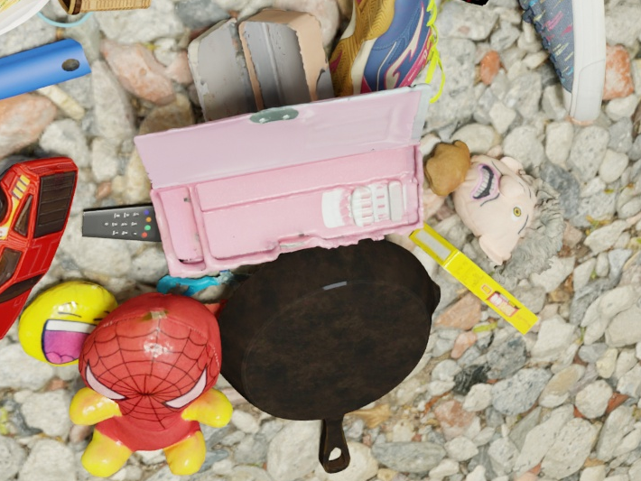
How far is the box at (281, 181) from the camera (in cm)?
68.9
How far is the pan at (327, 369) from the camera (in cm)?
85.1
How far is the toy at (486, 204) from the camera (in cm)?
84.6
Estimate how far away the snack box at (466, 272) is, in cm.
88.6
